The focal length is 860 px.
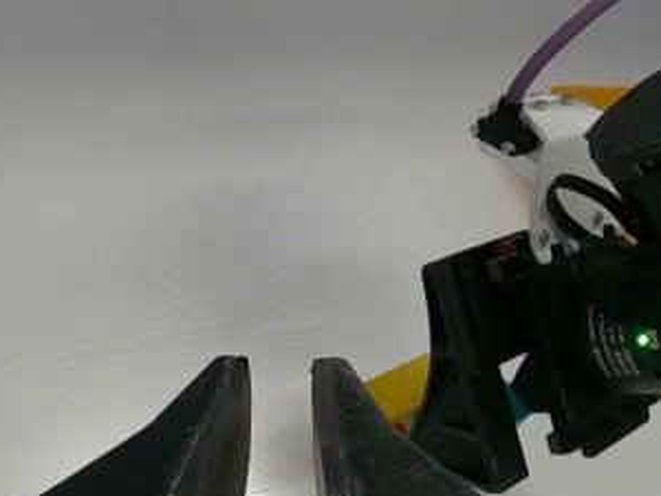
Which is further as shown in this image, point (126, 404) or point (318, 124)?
point (318, 124)

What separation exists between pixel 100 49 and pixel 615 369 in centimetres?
42.7

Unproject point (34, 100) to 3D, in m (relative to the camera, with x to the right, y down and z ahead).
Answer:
(-0.194, -0.096, 0.560)

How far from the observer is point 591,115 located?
358 millimetres

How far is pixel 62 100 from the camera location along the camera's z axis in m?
0.57

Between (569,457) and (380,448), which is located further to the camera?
(569,457)

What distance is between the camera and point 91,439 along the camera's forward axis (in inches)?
17.19

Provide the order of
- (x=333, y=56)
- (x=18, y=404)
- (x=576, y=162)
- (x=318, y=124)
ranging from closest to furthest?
1. (x=576, y=162)
2. (x=18, y=404)
3. (x=318, y=124)
4. (x=333, y=56)

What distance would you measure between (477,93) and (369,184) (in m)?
0.16

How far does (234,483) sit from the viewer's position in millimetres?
128

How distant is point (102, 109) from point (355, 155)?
0.18 m

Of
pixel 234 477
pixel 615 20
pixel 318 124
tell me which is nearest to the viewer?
pixel 234 477

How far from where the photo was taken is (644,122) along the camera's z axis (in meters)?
0.28

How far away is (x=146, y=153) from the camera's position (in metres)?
0.56

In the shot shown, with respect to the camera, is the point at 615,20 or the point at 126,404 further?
the point at 615,20

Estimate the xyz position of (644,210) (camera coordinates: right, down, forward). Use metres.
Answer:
(0.102, -0.012, 0.284)

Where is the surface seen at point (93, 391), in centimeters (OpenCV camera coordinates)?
(-12.6, 7.6, 45.3)

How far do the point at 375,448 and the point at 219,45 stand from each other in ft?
1.92

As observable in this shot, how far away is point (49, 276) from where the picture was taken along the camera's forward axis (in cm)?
48.6

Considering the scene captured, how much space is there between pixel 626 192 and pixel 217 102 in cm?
38.1

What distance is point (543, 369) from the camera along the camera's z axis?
351mm

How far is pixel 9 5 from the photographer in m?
0.60

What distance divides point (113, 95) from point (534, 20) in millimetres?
415
